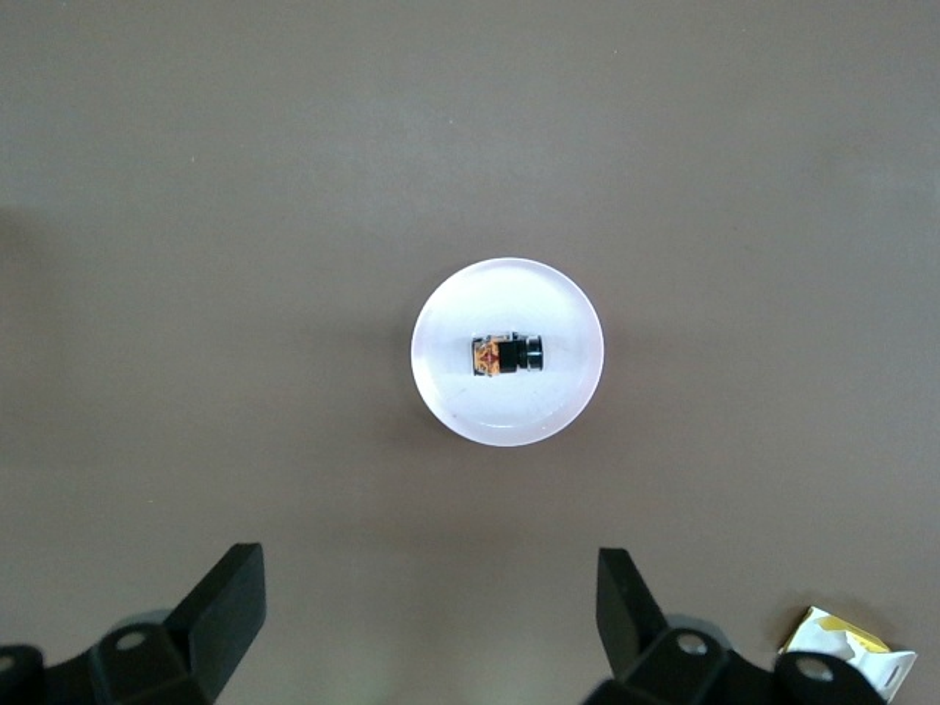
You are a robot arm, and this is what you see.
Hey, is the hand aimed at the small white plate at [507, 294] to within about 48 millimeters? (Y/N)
N
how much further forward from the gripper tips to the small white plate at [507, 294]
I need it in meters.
0.397 meters along the approach axis.
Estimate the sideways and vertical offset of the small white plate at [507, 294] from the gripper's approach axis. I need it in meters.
Go 0.047 meters right and 0.073 meters up.
